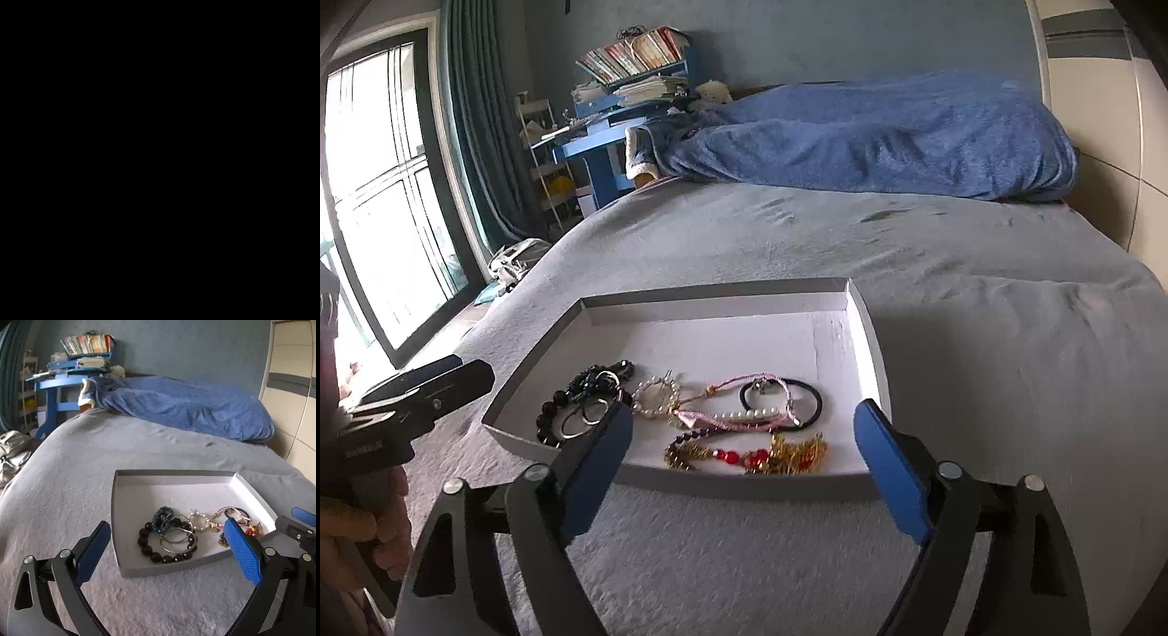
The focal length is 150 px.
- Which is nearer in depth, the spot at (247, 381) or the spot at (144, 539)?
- The spot at (144, 539), it seems.
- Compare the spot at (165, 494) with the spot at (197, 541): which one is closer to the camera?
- the spot at (197, 541)
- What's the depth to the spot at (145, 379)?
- The depth is 101.7 cm.
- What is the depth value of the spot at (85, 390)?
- Roughly 71.6 cm.
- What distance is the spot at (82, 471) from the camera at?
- Depth: 31.2 cm.
